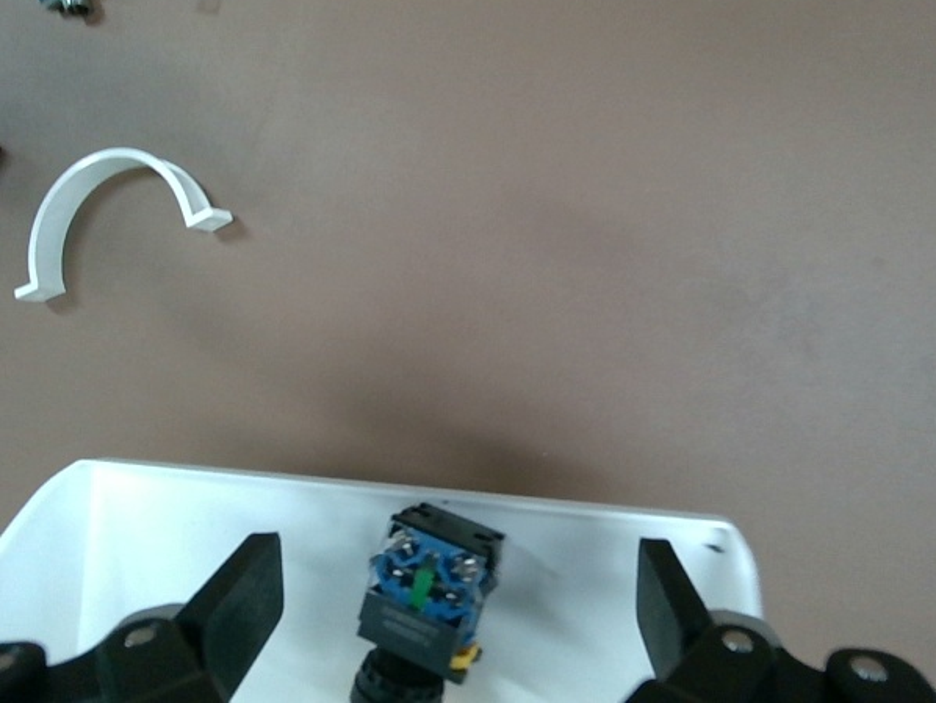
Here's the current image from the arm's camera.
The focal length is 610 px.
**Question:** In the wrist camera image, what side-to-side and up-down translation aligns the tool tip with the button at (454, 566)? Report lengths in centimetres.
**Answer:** Left by 0.5 cm and down by 1.7 cm

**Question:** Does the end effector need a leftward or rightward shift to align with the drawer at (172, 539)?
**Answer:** Left

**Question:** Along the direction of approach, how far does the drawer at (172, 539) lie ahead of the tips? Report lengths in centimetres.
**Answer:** 7.6 cm

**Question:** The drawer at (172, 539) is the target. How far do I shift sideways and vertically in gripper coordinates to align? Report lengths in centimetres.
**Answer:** Left by 12.2 cm and down by 3.4 cm

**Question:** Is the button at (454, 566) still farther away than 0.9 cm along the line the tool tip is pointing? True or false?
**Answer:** True

